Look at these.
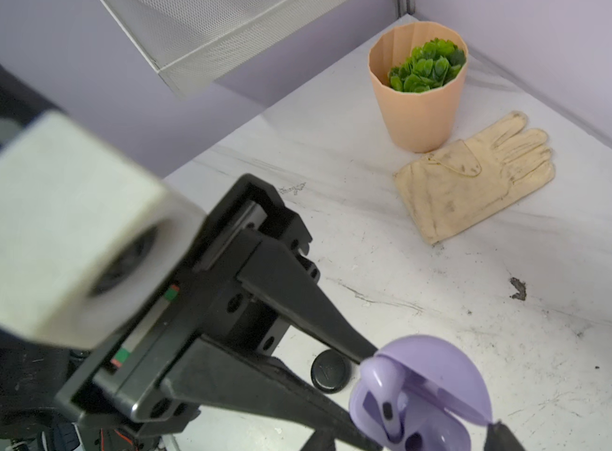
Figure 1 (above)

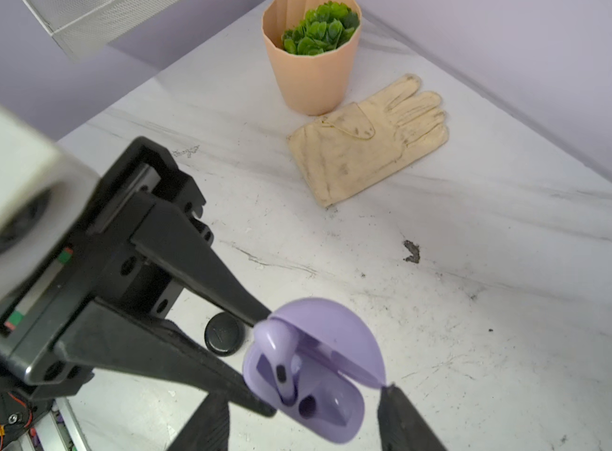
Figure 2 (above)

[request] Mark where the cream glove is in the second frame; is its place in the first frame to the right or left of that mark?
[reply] right
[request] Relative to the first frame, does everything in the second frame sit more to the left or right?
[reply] left
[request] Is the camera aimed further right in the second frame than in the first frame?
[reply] yes
